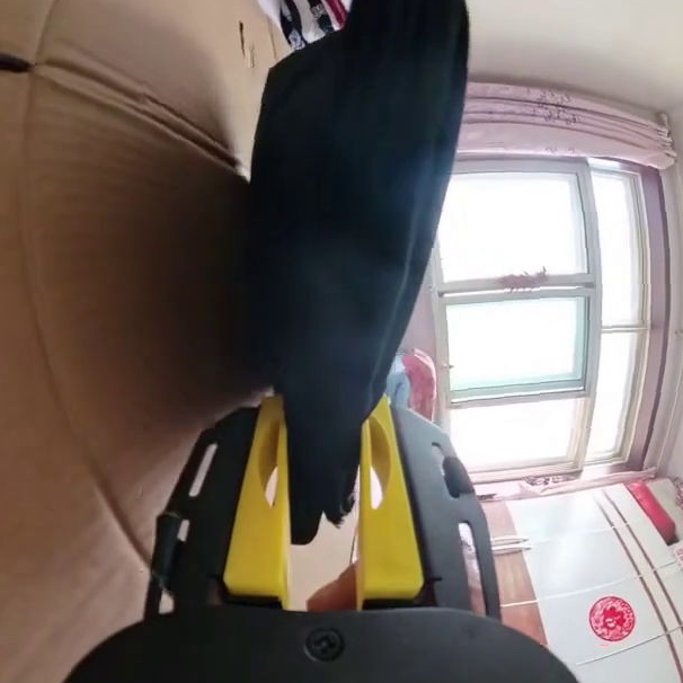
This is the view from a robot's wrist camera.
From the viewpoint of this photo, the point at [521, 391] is 239 cm away.
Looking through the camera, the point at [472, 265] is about 231 cm away.
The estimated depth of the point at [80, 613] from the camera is 7 cm.
